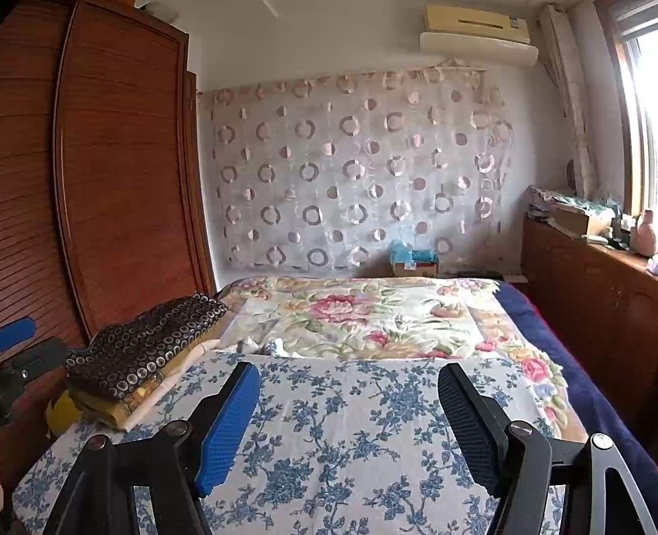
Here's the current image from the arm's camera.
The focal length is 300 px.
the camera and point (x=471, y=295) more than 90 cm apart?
Yes.

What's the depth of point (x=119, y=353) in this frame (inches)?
15.6 in.

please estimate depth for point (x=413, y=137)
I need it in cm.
187.2 cm.

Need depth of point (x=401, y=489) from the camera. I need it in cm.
23.3 cm.

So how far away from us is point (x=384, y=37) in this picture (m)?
1.698 m.

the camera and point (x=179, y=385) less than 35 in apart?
Yes.

